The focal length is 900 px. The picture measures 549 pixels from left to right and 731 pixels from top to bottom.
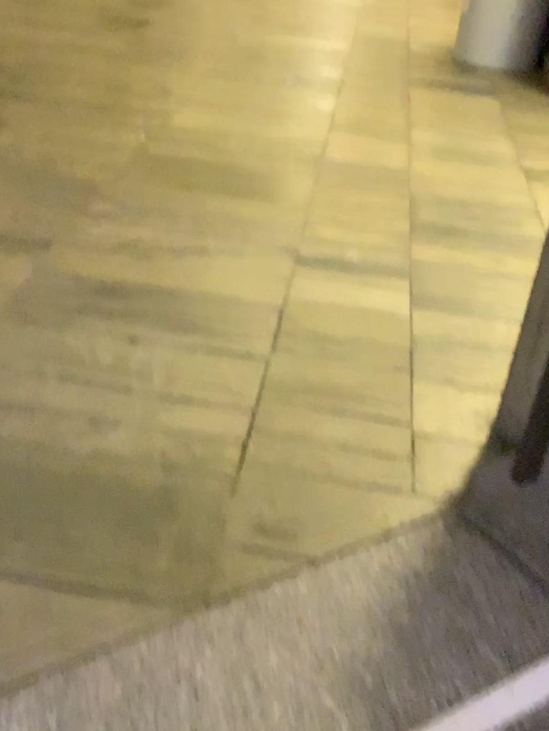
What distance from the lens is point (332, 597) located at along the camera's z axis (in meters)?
1.33

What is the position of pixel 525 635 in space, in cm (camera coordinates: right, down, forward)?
(36, 39, 130)

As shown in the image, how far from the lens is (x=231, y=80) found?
3972 mm

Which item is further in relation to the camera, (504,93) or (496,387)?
(504,93)

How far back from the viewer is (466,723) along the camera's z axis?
1157 millimetres

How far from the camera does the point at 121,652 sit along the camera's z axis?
47.2 inches

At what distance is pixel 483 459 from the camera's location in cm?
161

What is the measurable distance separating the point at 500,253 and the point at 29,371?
142 cm

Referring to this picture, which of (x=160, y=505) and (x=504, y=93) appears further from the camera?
(x=504, y=93)

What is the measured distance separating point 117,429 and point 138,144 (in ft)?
5.57

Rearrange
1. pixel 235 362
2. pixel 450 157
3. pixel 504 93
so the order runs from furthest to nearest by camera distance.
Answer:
pixel 504 93
pixel 450 157
pixel 235 362

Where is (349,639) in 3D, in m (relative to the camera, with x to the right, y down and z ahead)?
(0.10, 0.38, 1.26)

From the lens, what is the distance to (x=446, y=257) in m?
2.50

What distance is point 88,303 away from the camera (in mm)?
2019

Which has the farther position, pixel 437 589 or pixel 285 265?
pixel 285 265

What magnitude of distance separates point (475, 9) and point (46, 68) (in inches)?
91.1

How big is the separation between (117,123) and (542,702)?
2607mm

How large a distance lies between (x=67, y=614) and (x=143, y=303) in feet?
3.10

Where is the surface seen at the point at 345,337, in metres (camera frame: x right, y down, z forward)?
(0.16, -0.06, 2.03)

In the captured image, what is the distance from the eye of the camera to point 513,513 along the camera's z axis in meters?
1.46

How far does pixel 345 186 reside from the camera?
293cm

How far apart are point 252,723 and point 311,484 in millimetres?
503

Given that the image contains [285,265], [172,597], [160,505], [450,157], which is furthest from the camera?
[450,157]
